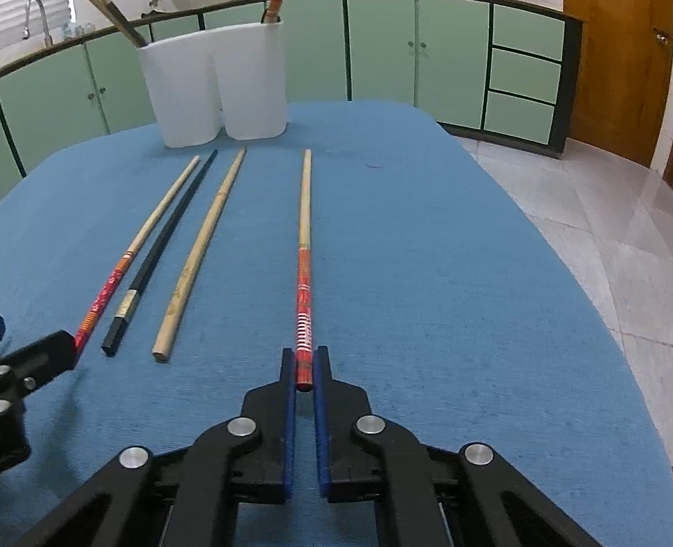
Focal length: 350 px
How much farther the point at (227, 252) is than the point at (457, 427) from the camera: 80 millimetres.
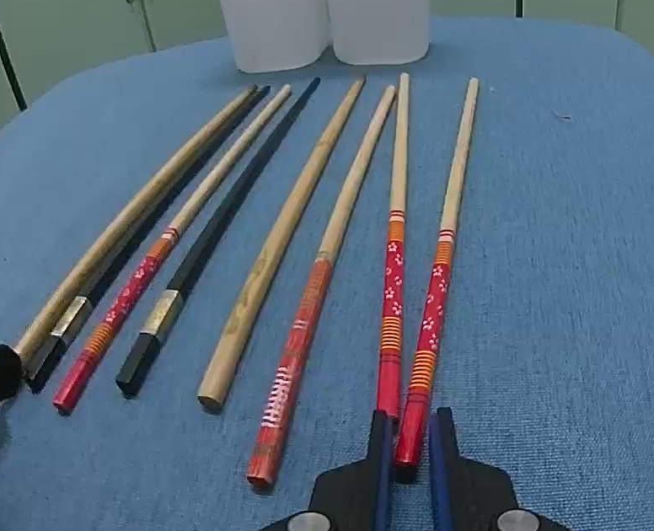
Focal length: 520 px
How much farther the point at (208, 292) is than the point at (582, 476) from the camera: 76 millimetres.
